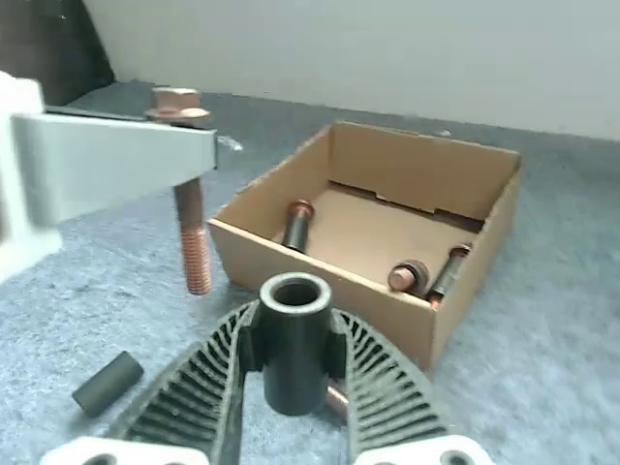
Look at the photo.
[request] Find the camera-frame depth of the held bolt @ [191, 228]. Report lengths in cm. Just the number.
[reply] 16
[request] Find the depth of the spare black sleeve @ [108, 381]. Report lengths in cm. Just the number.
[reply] 24
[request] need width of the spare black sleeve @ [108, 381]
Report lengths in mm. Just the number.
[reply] 18
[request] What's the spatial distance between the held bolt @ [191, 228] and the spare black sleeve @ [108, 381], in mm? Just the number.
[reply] 130
